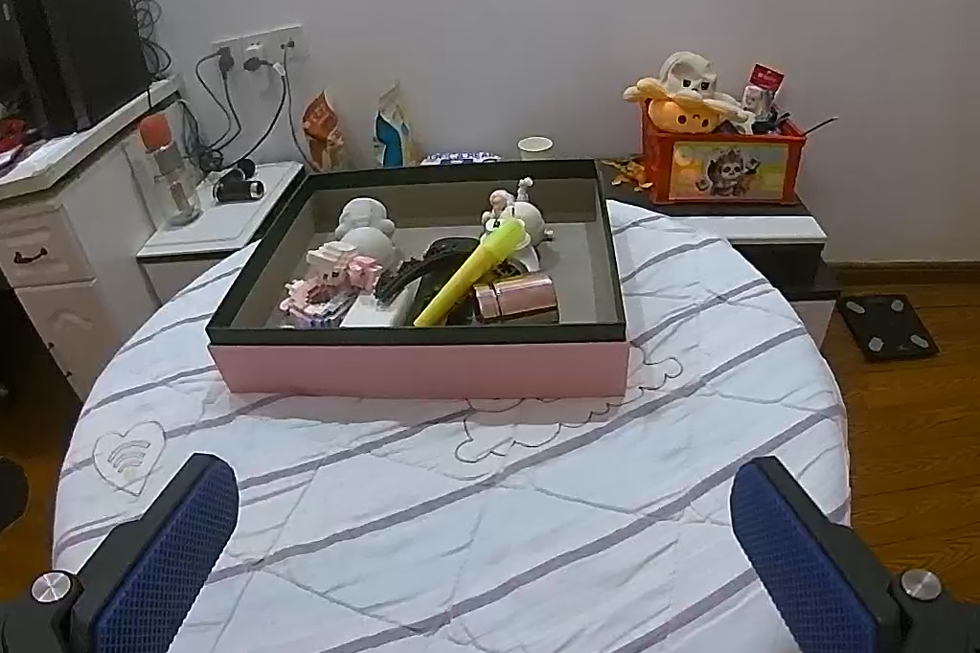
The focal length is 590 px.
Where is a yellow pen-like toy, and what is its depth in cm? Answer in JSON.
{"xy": [473, 274], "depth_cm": 41.2}
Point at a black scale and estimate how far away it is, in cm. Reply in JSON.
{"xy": [888, 324], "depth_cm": 135.3}
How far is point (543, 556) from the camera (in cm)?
28.5
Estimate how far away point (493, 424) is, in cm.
36.5
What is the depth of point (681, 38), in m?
1.20
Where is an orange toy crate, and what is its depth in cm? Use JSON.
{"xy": [721, 160], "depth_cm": 110.7}
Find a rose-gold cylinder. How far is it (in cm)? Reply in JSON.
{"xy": [514, 298], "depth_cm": 39.5}
